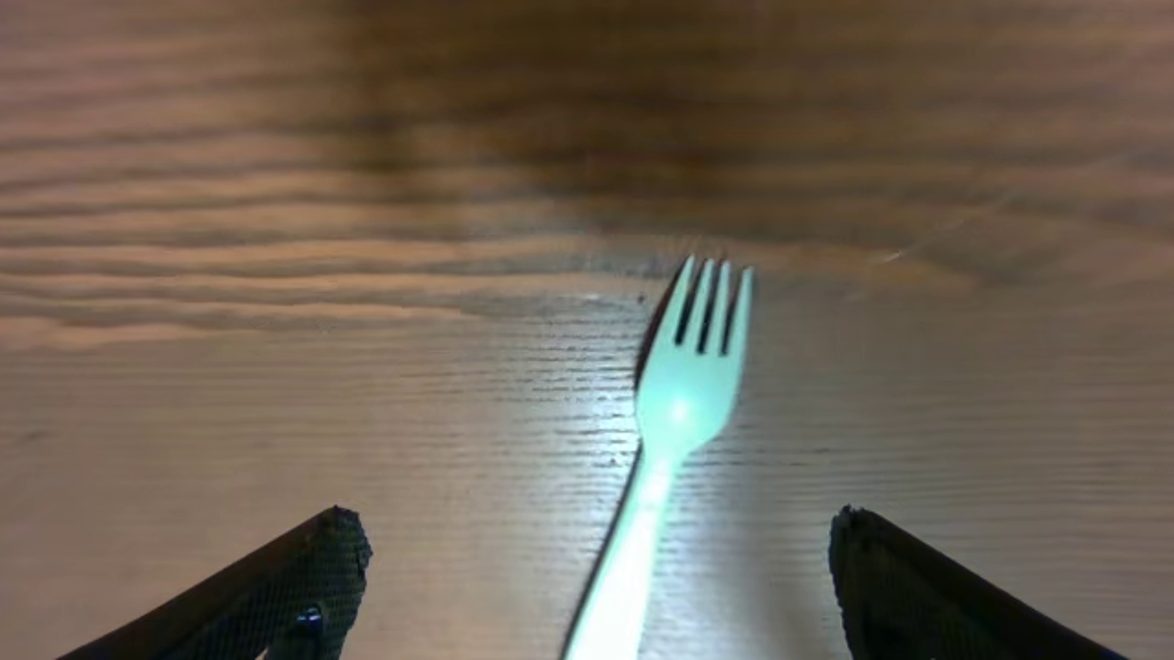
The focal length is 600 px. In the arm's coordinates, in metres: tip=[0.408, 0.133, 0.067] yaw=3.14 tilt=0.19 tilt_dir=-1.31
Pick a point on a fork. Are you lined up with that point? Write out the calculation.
Fork: pixel (670, 426)
Where the gripper would land: (602, 375)
Offset right in the image ≈ 0.018 m
Offset up in the image ≈ -0.011 m
Image right, in the arm's axes = (cos(yaw), sin(yaw)) = (cos(3.14), sin(3.14)) = (-1.000, 0.002)
Image up, in the arm's axes = (-sin(yaw), cos(yaw)) = (-0.002, -1.000)
Move = offset right × image right + offset up × image up = 0.018 × (-1.000, 0.002) + (-0.011) × (-0.002, -1.000) = (-0.018, 0.011) m
New position = tip + move = (0.408, 0.133) + (-0.018, 0.011) = (0.390, 0.144) m
Length of the move = √((-0.018)² + 0.011²) = 0.021 m
Lined up (within 0.02 m)? 0.021 ≥ 0.02, so no
